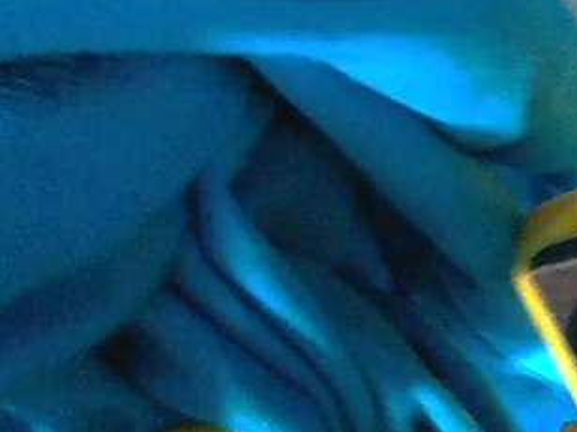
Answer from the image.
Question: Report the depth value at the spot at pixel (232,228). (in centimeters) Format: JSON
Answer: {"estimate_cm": 10}

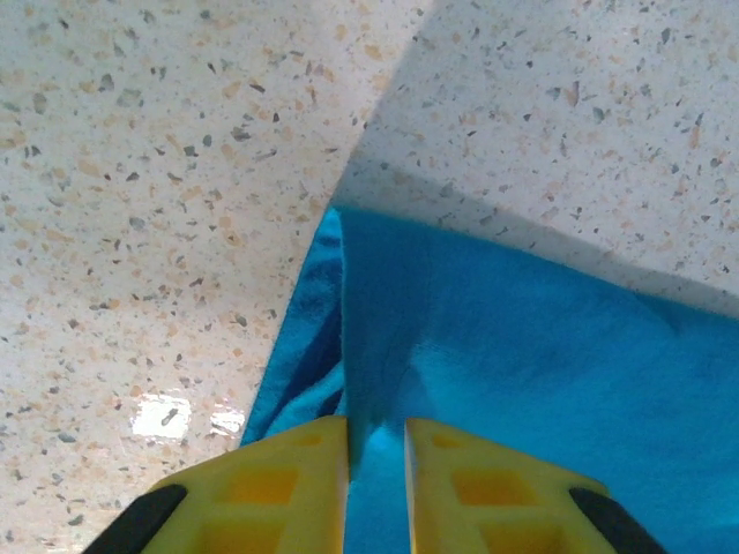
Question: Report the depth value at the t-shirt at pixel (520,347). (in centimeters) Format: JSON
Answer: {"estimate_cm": 13}

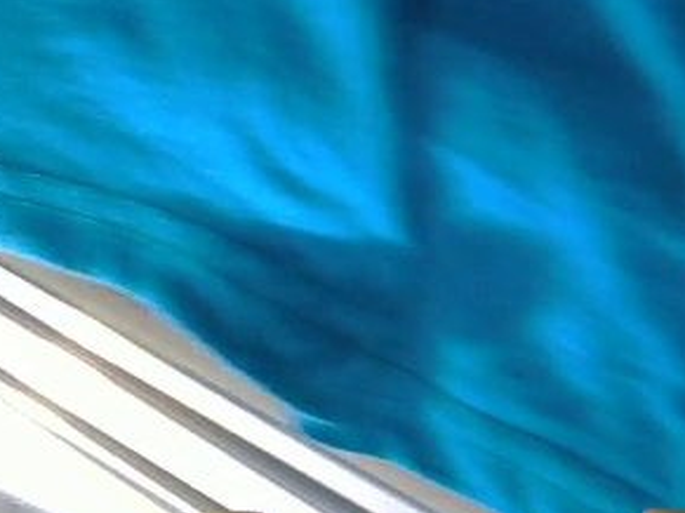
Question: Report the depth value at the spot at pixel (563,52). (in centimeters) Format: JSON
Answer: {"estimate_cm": 11}

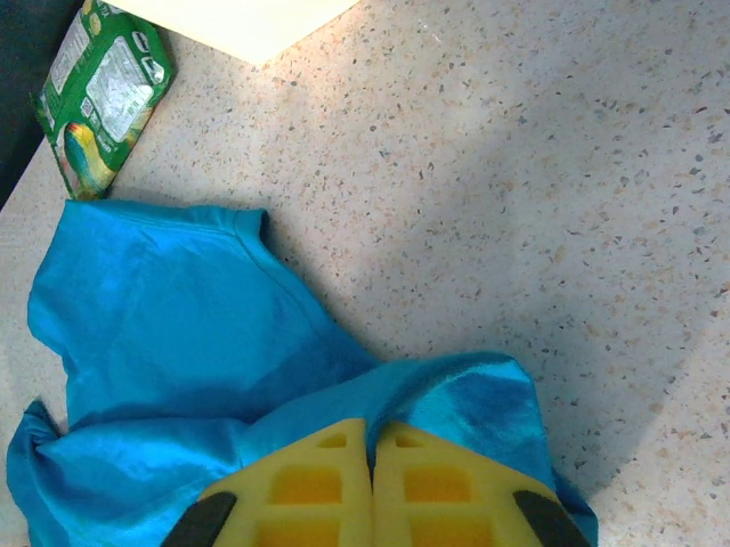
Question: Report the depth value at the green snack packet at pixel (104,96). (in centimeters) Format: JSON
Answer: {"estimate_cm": 34}

